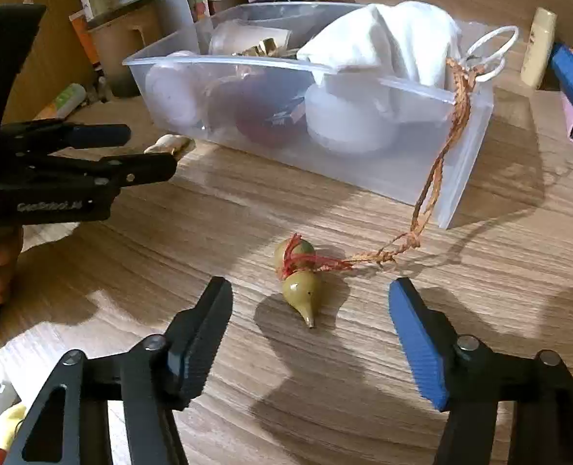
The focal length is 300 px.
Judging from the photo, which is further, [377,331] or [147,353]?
[377,331]

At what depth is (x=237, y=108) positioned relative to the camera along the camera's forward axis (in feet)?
0.562

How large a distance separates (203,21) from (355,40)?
216 mm

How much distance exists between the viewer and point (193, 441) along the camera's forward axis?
10.0 cm

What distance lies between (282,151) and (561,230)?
190 mm

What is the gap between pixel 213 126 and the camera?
0.662ft

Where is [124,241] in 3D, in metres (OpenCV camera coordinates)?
(-0.104, 0.008, 0.173)

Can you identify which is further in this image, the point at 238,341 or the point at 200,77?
the point at 200,77

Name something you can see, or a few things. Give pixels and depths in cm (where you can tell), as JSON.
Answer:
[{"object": "orange cord", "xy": [435, 178]}, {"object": "cream tube", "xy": [540, 47], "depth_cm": 18.8}, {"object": "small gourd charm", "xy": [299, 280], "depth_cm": 12.4}]

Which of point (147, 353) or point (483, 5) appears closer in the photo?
point (147, 353)

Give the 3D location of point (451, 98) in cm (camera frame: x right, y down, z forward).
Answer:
(6.2, -5.0, 9.3)

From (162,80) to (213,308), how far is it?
0.175 m

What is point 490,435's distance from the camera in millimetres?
41

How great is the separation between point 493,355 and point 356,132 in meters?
0.114

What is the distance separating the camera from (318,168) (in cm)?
17.7

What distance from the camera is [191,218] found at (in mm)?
176

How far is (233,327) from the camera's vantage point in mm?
132

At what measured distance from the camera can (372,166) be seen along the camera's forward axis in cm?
15.1
